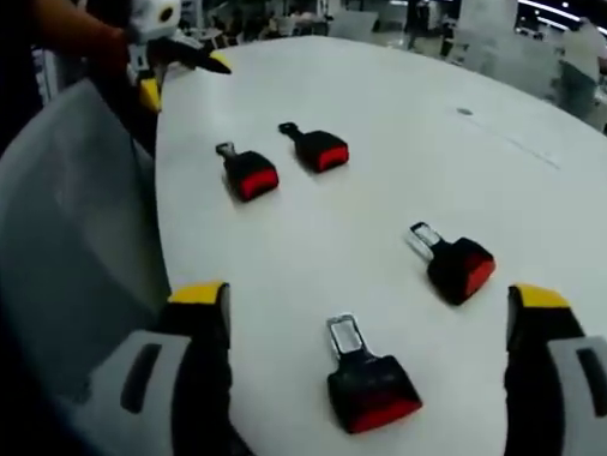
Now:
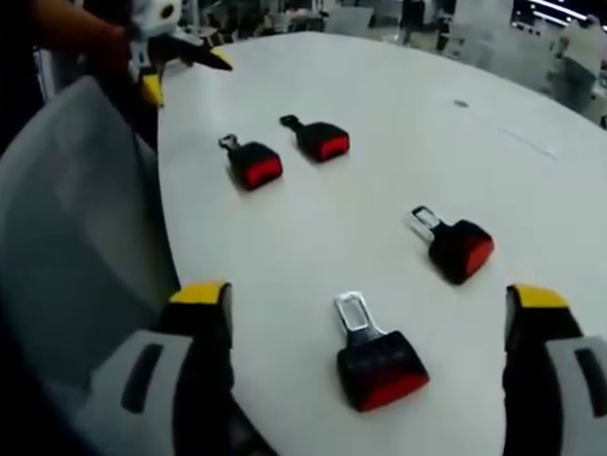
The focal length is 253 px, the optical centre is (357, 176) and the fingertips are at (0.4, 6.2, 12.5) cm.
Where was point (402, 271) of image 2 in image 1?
[399, 290]
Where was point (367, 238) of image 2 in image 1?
[364, 254]
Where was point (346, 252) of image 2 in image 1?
[341, 269]
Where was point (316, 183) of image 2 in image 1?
[313, 194]
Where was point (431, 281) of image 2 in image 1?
[429, 301]
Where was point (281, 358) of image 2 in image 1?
[273, 375]
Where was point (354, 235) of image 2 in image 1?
[351, 252]
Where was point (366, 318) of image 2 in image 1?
[359, 340]
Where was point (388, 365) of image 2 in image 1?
[380, 387]
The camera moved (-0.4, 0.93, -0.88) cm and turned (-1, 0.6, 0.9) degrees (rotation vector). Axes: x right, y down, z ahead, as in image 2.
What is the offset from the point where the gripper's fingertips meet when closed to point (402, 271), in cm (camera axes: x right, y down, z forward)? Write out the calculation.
Match in image 1: (399, 290)
Lens distortion: too large to triangulate
Estimated depth ≈ 20.5 cm
Right of the camera ≈ 3.8 cm
Down from the camera ≈ 8.2 cm
Offset = (right, down, depth) − fingertips = (3.8, 8.2, 20.5) − (0.4, 6.2, 12.5) = (3.4, 2.0, 8.0) cm
Between the fingers? no
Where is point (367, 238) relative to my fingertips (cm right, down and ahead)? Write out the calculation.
Match in image 1: (364, 254)
Lens distortion: too large to triangulate
Estimated depth ≈ 23.3 cm
Right of the camera = (x − centre x) × depth ÷ focal length = (367 − 357) × 23.3 ÷ 253 = 0.9 cm
Down from the camera = (y − centre y) × depth ÷ focal length = (238 − 176) × 23.3 ÷ 253 = 5.7 cm
Offset = (right, down, depth) − fingertips = (0.9, 5.7, 23.3) − (0.4, 6.2, 12.5) = (0.5, -0.5, 10.8) cm
Between the fingers? no
